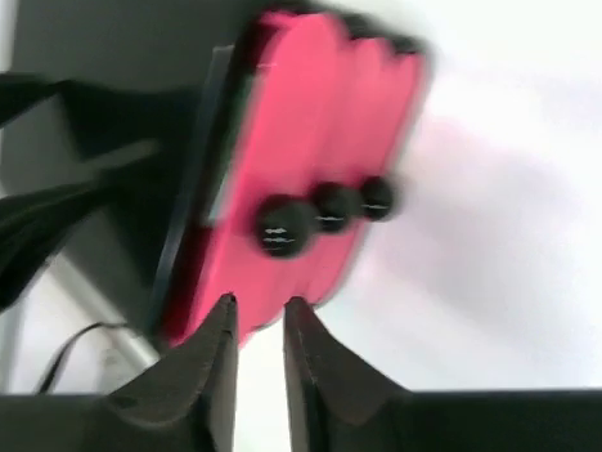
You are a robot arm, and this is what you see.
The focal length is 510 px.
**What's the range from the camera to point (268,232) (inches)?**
8.7 inches

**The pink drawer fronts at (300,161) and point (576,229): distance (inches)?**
6.5 inches

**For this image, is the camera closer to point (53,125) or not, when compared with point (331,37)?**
no

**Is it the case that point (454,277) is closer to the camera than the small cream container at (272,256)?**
There isn't a small cream container in this view.

